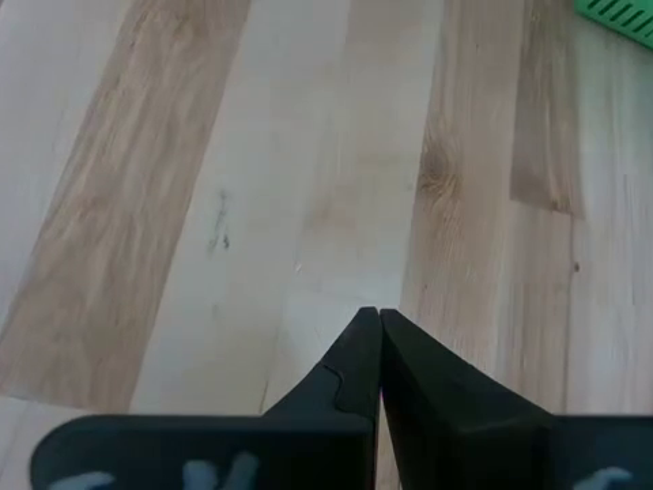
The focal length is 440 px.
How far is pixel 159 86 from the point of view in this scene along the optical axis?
0.575 feet

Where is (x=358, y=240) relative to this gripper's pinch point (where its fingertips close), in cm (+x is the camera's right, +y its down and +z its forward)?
(0.0, -2.1, 6.6)

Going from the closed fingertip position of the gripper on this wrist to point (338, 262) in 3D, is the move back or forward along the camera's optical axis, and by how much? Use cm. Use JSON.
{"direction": "forward", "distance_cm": 6.2}

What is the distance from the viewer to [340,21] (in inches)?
7.83

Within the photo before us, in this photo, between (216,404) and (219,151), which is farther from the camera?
(219,151)

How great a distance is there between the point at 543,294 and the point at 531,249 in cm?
2.0

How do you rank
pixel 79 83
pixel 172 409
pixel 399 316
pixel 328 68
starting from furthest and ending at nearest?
pixel 328 68 > pixel 79 83 > pixel 172 409 > pixel 399 316

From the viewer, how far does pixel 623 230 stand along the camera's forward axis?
0.20m

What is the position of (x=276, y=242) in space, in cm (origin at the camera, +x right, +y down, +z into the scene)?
(-1.9, -0.1, 16.8)

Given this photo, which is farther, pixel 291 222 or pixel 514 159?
pixel 514 159

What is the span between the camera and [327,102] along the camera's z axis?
188 millimetres

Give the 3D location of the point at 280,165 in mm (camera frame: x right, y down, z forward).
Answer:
(-18, -32, 177)

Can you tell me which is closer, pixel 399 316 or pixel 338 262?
pixel 399 316

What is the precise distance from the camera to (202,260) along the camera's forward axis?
0.530ft

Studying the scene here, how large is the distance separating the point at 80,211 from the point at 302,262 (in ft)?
0.27

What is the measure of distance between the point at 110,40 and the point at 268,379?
0.15 m

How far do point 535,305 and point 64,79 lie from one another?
0.21m

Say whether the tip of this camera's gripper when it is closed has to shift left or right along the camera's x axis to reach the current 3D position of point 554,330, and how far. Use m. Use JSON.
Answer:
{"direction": "right", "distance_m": 0.082}

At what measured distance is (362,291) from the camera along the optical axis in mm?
170

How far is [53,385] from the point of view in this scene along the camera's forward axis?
143 mm

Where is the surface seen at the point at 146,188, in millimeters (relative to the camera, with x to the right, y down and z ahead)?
(-67, -21, 164)

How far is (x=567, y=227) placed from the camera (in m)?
0.20

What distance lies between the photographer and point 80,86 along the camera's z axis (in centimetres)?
16.9

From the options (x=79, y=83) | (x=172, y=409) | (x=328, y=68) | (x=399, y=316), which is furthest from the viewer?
(x=328, y=68)

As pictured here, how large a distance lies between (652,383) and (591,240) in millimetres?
66

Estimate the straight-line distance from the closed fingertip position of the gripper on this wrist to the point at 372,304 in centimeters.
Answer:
6.1

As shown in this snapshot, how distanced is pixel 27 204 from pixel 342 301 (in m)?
0.12
